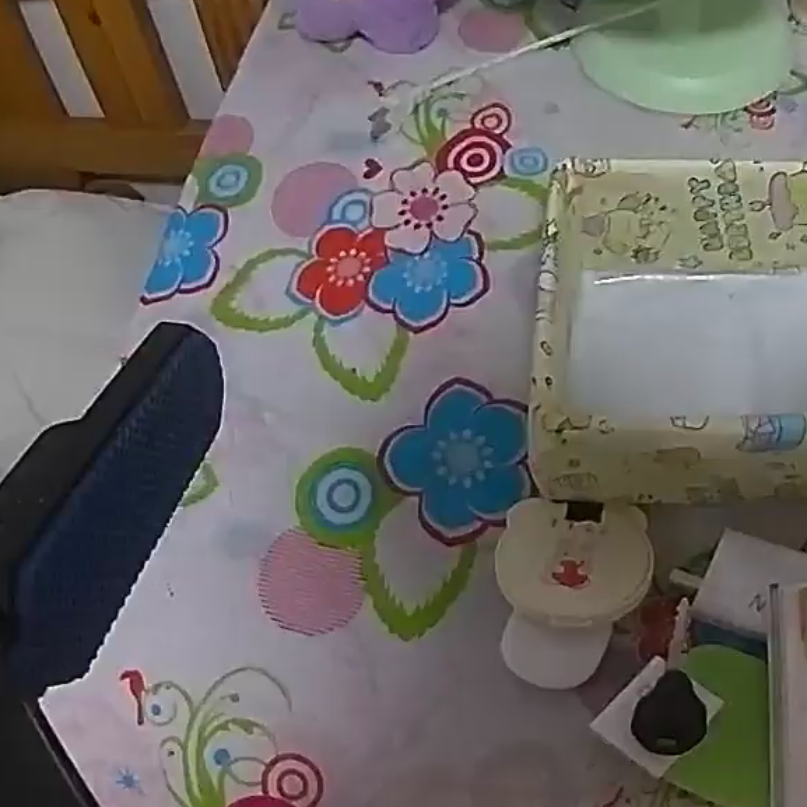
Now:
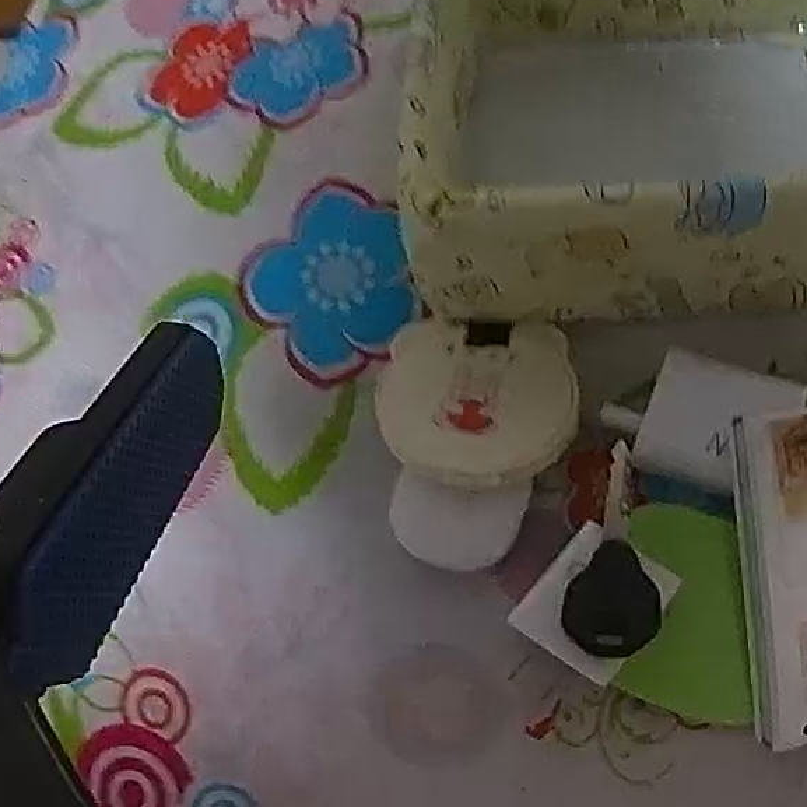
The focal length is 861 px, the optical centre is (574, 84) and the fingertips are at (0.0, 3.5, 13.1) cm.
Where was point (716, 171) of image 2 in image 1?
[771, 401]
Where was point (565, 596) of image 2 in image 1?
[635, 710]
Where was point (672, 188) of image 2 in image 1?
[736, 422]
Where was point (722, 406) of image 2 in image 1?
[763, 575]
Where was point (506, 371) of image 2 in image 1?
[599, 541]
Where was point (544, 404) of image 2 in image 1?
[627, 567]
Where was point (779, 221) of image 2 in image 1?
out of view
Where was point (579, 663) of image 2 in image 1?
[642, 759]
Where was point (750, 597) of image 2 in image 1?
[774, 716]
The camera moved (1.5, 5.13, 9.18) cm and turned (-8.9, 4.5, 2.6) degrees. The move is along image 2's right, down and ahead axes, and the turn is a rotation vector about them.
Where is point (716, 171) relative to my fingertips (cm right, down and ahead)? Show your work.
Same point in image 1: (771, 401)
Lens distortion: too large to triangulate
Estimated depth ≈ 38.2 cm
Right of the camera = (x - centre x) * depth / focal length = (716 - 574) * 38.2 / 861 = 6.3 cm
Down from the camera = (y - centre y) * depth / focal length = (171 - 84) * 38.2 / 861 = 3.9 cm
Offset = (right, down, depth) - fingertips = (6.3, 3.9, 38.2) - (0.0, 3.5, 13.1) = (6.3, 0.4, 25.1) cm
Between the fingers? no
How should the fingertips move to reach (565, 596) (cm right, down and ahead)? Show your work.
Same point in image 1: (635, 710)
Lens distortion: too large to triangulate
Estimated depth ≈ 24.0 cm
Right of the camera ≈ -0.3 cm
Down from the camera ≈ 16.3 cm
Offset = (right, down, depth) - fingertips = (-0.3, 16.3, 24.0) - (0.0, 3.5, 13.1) = (-0.3, 12.8, 10.9) cm
Between the fingers? no
